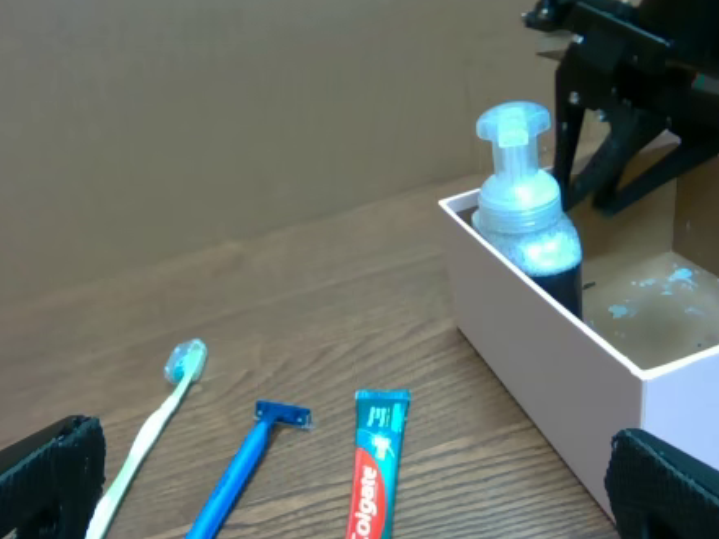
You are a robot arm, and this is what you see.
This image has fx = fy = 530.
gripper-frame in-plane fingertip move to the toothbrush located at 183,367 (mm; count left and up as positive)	[133, -182]
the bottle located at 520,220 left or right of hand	right
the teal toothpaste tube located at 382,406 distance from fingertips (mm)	244
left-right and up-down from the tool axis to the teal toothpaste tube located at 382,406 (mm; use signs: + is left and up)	[-18, -155]
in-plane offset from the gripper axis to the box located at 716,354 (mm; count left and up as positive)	[-129, -40]
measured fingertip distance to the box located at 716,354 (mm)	159
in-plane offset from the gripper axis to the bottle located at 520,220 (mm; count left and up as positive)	[-86, -30]
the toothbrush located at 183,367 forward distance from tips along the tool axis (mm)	261
